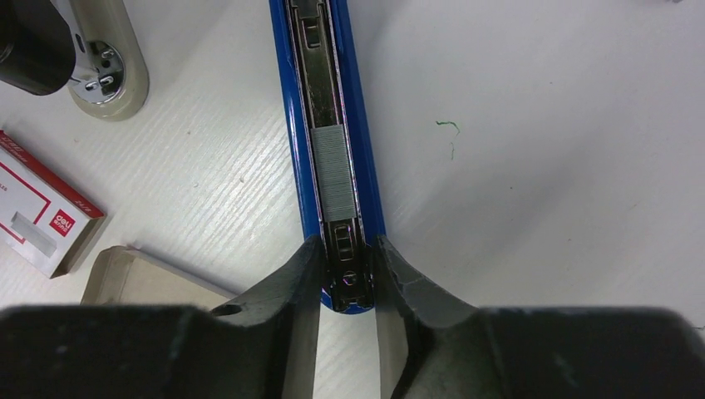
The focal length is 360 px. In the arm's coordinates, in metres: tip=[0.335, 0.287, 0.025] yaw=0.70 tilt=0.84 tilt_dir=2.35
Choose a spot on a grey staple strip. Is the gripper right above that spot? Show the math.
Grey staple strip: at (331, 160)
Spot straight below the gripper: (346, 241)
Gap right in the picture: about -0.005 m
Gap up in the picture: about 0.033 m
Picture right, in the arm's axes = (cos(yaw), sin(yaw)) = (cos(0.70), sin(0.70)) = (0.765, 0.644)
Picture up, in the arm's axes = (-sin(yaw), cos(yaw)) = (-0.644, 0.765)
Move = gap right * picture right + gap up * picture up = -0.005 * (0.765, 0.644) + 0.033 * (-0.644, 0.765) = (-0.025, 0.022) m
Target = tip + move = (0.335, 0.287) + (-0.025, 0.022) = (0.310, 0.309) m
Length of the move = sqrt((-0.025)^2 + 0.022^2) = 0.033 m
Lined up (within 0.02 m)? 0.033 >= 0.02, so no
